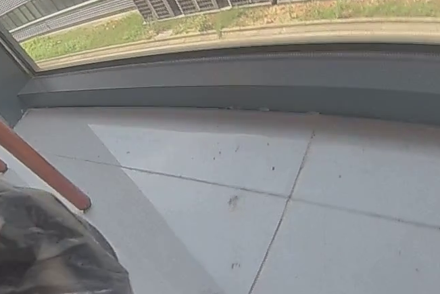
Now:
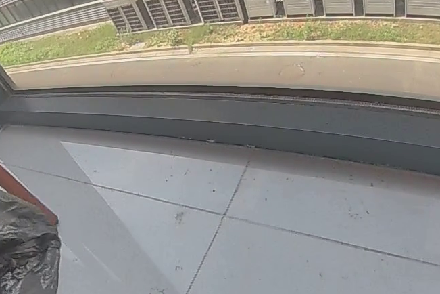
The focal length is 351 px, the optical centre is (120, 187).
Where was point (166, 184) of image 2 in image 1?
[214, 164]
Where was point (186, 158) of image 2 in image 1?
[236, 132]
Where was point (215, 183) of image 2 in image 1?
[274, 159]
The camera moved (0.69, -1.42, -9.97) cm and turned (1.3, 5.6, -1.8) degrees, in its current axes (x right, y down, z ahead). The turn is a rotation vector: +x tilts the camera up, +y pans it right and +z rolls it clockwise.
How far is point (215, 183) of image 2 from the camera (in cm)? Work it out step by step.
Match in image 1: (274, 159)
Lens distortion: too large to triangulate
Depth ≈ 56.8 cm
